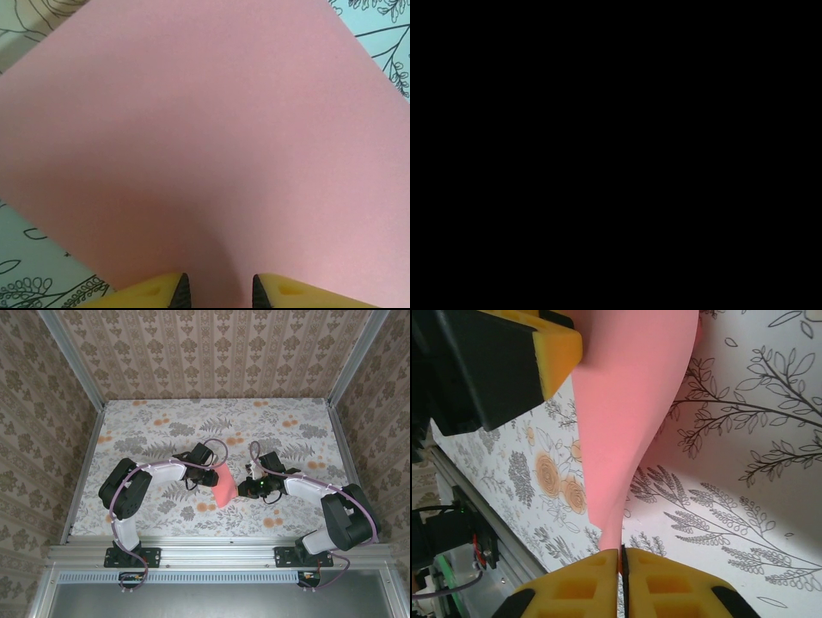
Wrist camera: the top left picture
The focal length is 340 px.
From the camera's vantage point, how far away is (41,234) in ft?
0.27

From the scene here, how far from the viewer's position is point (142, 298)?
74 mm

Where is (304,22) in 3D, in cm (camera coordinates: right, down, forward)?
(3.0, -4.0, 10.1)

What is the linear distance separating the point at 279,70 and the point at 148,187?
0.173 feet

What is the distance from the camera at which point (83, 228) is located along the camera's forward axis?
0.09 meters

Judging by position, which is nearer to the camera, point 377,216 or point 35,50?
point 35,50

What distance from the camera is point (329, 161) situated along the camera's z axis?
111 millimetres

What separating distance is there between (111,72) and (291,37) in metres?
0.05

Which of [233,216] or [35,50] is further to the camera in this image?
[233,216]

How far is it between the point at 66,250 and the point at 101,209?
13mm

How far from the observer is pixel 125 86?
0.295 feet

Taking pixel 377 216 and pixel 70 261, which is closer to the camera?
pixel 70 261

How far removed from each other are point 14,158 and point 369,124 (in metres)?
0.11

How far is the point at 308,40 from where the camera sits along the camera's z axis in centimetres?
10.3

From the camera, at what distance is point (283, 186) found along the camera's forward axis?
107 mm

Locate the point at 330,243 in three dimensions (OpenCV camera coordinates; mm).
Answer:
(43, 31, 112)

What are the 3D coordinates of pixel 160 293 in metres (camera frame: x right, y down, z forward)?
(-0.010, 0.032, 0.076)

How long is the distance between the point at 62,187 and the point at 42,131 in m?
0.01

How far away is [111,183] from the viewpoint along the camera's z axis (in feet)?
0.30

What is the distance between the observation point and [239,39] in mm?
98

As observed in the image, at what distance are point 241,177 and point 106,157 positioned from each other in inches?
1.57
